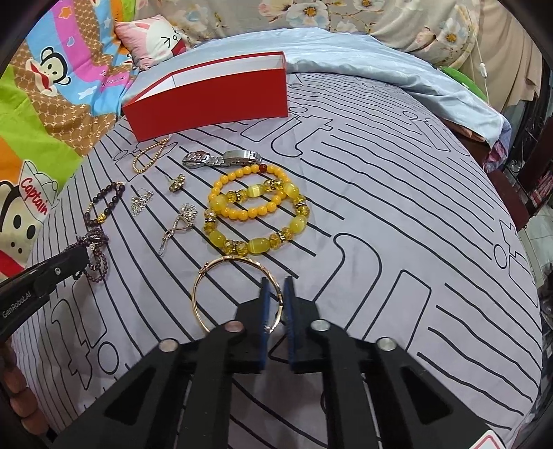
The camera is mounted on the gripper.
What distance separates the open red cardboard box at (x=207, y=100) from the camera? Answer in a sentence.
It's roughly 21.8 cm from the lens.
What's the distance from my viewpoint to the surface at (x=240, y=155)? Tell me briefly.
Somewhere near 18.8 cm.
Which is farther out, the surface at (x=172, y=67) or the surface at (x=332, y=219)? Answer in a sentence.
The surface at (x=172, y=67) is further away.
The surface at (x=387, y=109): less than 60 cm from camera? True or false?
True.
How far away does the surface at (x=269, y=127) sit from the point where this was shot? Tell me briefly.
Around 23.1 cm.
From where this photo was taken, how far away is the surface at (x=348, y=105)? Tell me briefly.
Looks like 26.1 cm.
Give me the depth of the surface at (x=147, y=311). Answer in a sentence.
It's roughly 12.1 cm from the lens.
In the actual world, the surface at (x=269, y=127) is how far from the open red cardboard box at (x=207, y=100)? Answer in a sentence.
I get 8.7 cm.
